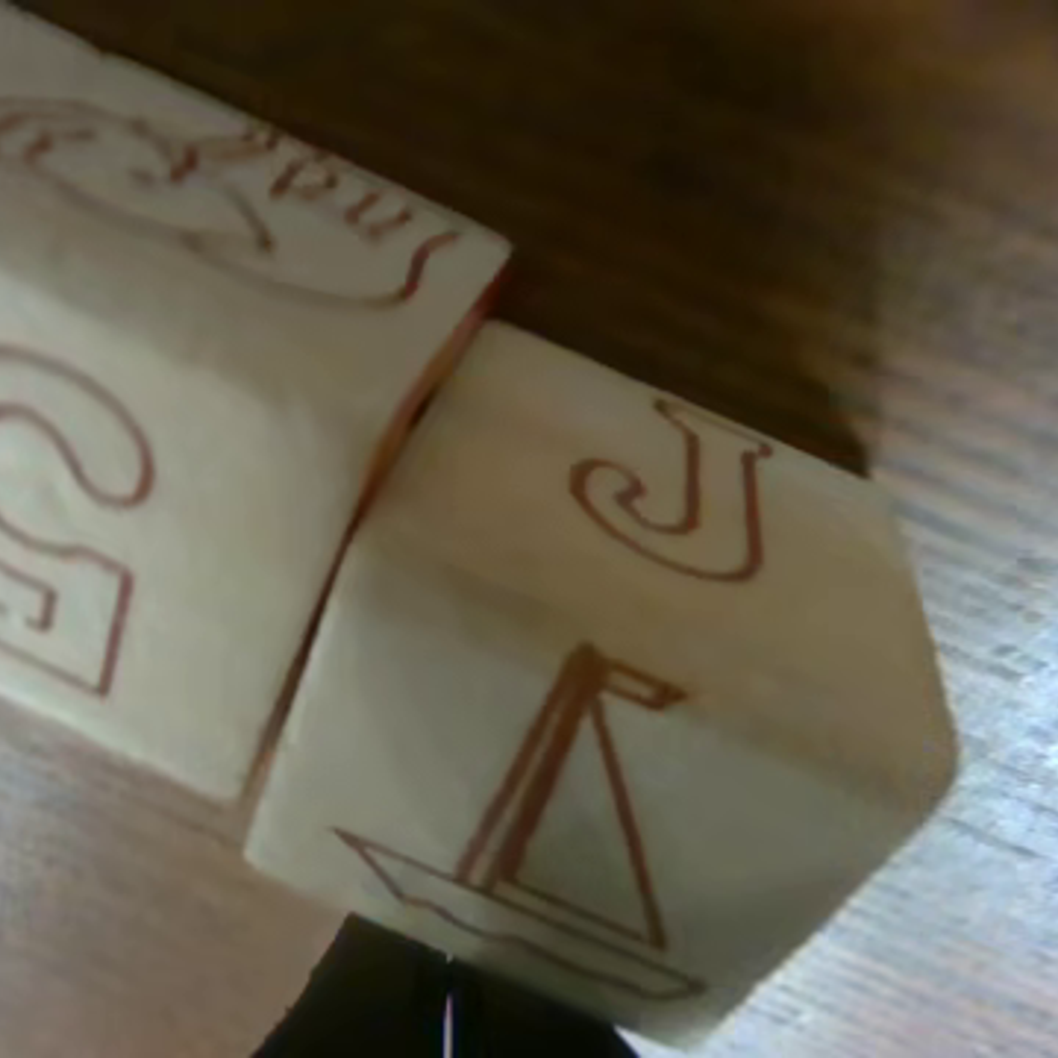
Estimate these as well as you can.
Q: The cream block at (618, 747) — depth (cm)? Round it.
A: It's about 5 cm away.
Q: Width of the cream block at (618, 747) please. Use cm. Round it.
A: 3 cm or so.
